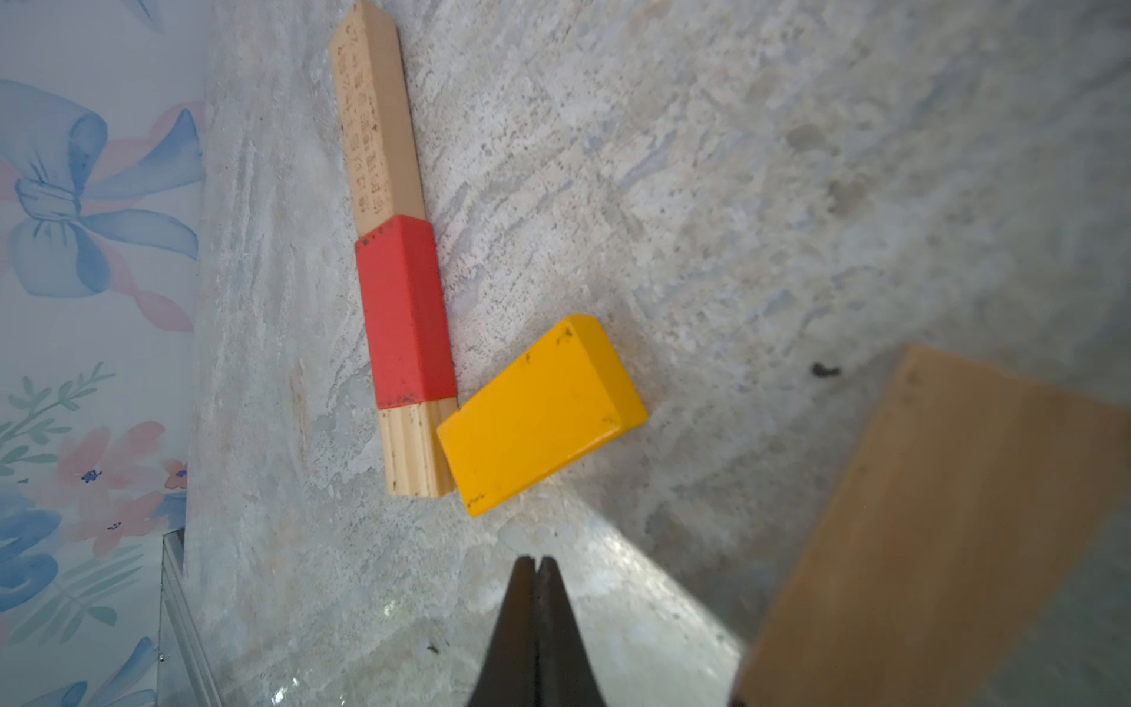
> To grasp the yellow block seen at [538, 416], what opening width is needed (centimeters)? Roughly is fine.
3
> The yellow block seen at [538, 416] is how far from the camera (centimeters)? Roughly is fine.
10
